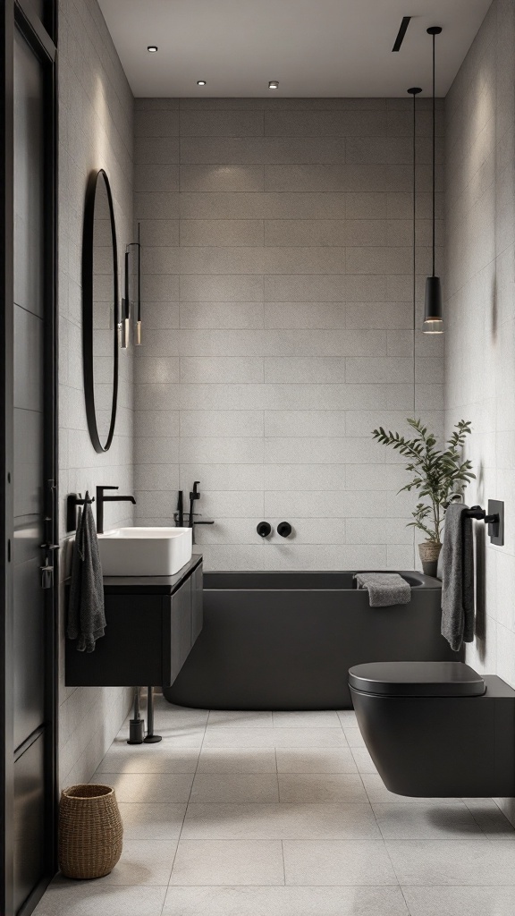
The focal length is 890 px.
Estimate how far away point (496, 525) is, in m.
3.82
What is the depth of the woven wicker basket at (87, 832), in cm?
299.0
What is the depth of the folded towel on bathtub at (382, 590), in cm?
466.0
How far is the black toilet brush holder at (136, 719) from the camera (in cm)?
432.8
